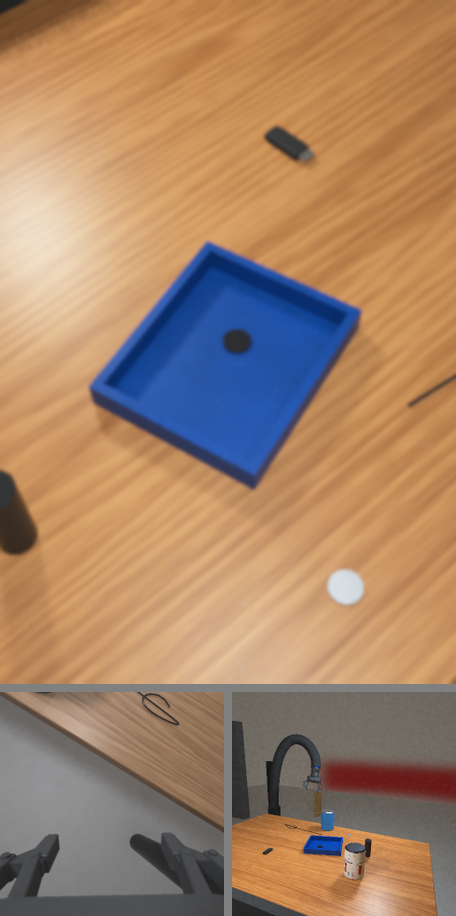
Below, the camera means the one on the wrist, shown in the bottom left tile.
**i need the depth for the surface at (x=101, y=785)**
97.6 centimetres.

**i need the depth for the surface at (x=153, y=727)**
32.2 centimetres.

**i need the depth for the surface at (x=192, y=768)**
33.3 centimetres.

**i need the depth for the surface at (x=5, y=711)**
89.7 centimetres.

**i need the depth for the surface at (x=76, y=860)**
95.0 centimetres.

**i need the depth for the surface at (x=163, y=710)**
32.2 centimetres.

